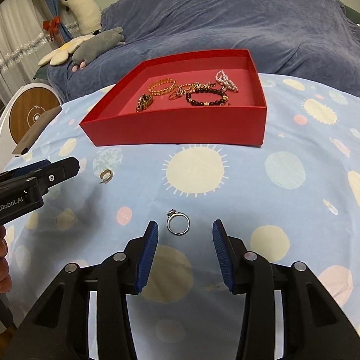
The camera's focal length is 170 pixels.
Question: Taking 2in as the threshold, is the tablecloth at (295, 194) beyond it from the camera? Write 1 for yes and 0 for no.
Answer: 1

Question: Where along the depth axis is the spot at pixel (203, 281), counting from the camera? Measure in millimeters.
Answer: Around 114mm.

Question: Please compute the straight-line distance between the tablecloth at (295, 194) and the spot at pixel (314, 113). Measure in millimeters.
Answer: Straight line: 158mm.

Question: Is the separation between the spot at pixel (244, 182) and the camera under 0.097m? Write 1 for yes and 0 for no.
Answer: 0

